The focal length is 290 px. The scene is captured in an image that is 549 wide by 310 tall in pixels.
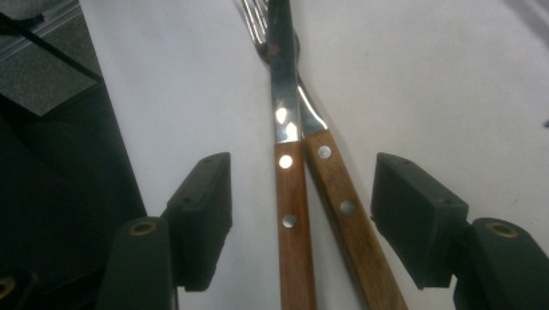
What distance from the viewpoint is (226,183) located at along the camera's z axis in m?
0.093

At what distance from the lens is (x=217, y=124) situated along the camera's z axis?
0.526 feet

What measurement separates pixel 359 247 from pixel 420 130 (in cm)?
6.5

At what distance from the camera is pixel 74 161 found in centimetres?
21.1

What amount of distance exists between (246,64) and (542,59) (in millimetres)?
148

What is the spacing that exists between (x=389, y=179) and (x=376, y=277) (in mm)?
54

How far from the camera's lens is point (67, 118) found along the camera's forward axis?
0.338 m

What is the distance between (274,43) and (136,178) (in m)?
0.106

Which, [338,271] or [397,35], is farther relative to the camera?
[397,35]

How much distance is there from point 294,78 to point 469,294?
0.377 feet

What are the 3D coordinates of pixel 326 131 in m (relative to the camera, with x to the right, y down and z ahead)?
(0.024, -0.011, 0.136)

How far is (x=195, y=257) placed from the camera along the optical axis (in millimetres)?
69

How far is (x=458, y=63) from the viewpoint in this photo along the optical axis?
5.69 inches

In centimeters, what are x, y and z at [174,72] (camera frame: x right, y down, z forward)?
(-6.0, -4.9, 17.3)

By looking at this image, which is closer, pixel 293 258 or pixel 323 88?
pixel 293 258

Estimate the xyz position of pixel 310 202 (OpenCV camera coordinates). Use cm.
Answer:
(1.8, 2.3, 14.1)

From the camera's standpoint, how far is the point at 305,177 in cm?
13.6

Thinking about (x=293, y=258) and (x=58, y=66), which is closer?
(x=293, y=258)

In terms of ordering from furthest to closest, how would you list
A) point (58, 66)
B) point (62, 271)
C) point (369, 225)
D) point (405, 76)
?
point (58, 66) → point (62, 271) → point (405, 76) → point (369, 225)

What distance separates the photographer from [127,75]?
17.8 cm

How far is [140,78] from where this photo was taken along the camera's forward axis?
17.6 cm

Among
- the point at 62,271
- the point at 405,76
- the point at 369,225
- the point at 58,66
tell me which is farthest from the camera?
the point at 58,66

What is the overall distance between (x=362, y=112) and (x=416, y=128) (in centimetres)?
2.7
